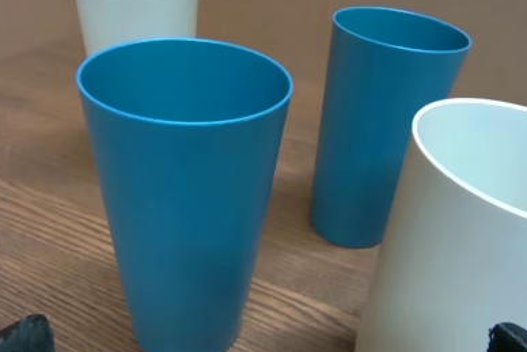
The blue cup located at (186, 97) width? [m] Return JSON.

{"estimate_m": 0.073}

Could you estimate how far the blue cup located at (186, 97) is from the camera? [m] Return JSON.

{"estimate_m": 0.236}

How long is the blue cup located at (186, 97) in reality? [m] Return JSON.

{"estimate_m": 0.164}

